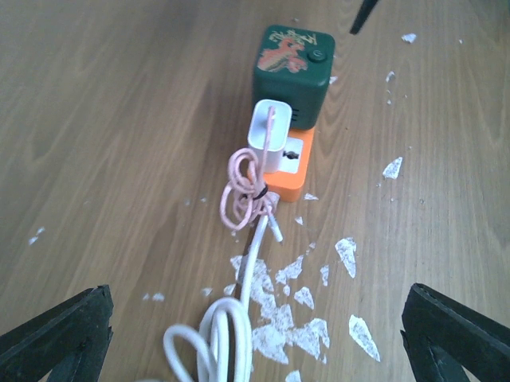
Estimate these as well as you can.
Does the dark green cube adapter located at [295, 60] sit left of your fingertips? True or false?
false

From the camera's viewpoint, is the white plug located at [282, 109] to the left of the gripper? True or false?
false

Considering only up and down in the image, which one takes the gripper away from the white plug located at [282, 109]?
down

